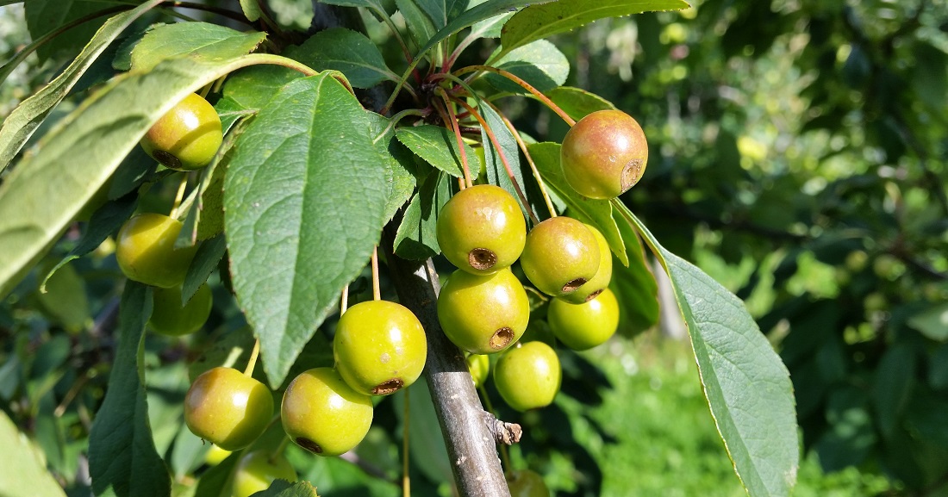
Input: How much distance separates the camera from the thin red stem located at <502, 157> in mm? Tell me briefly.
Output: About 261 mm.
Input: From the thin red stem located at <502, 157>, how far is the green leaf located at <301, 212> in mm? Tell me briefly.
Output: 74 mm or so.
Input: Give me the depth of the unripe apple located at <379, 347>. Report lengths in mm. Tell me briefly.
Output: I'd estimate 225 mm.
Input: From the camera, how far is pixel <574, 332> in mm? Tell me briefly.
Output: Somewhere near 292 mm.
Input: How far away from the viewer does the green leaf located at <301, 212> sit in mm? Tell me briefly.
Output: Maybe 202 mm.
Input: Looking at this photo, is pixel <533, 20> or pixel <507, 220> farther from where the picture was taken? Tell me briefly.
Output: Pixel <533, 20> is farther.
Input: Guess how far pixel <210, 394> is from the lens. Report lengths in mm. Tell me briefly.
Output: About 247 mm.
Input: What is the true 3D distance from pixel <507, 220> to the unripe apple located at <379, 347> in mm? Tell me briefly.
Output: Straight line: 40 mm.
